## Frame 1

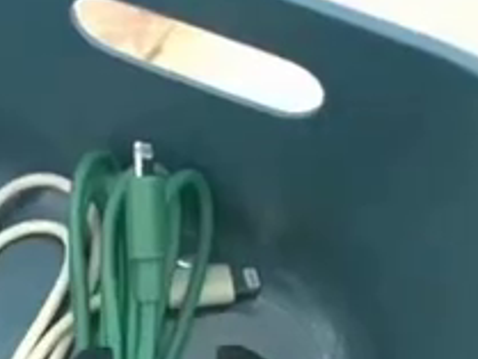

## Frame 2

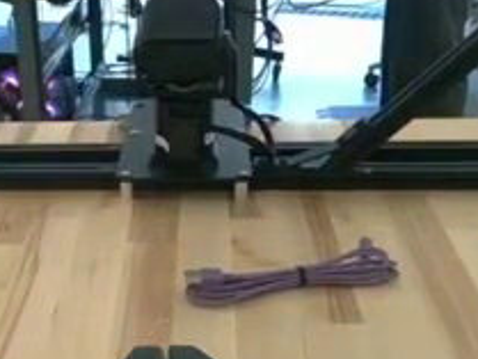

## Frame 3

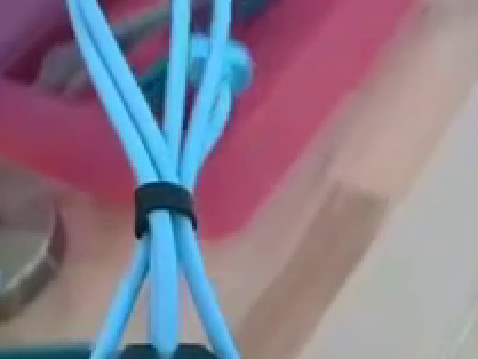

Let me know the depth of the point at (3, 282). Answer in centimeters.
Approx. 31.3 centimetres.
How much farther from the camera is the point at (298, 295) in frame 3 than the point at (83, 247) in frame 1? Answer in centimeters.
15.5 centimetres.
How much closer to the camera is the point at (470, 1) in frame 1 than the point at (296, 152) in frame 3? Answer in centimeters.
13.9 centimetres.
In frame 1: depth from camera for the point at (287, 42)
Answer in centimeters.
Approx. 13.1 centimetres.
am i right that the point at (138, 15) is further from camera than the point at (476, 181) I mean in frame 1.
Yes.
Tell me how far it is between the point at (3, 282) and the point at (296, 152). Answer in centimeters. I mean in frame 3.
Approx. 15.1 centimetres.
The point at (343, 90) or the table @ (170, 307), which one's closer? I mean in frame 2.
The table @ (170, 307).
